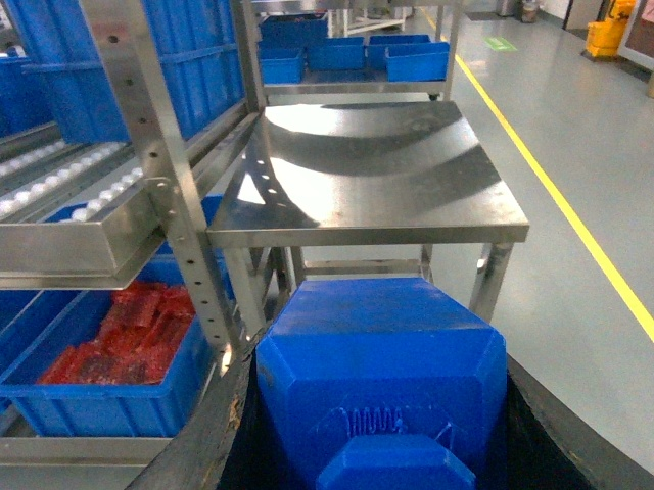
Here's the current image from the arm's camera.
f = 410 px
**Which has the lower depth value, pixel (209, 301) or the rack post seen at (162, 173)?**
rack post seen at (162, 173)

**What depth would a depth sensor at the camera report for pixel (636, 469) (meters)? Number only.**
0.063

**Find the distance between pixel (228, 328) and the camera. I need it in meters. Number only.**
0.843

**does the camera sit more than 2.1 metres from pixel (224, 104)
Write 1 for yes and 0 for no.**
0

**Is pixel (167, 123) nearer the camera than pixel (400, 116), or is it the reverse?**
pixel (167, 123)

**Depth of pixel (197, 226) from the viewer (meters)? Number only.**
0.682

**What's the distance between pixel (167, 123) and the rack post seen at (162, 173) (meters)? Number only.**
0.072

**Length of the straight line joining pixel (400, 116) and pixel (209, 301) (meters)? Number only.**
0.714

